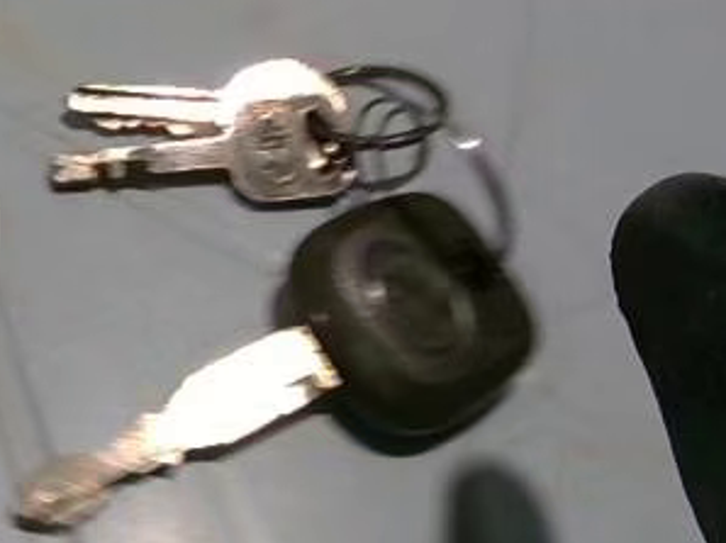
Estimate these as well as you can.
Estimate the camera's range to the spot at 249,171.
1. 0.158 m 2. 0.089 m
1. 0.158 m
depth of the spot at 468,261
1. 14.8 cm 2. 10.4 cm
1. 14.8 cm
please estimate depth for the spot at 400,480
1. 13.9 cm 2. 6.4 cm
1. 13.9 cm
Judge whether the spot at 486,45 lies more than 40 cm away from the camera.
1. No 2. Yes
1. No
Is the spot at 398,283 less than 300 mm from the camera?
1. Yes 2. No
1. Yes
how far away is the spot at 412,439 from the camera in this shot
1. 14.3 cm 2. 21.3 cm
1. 14.3 cm
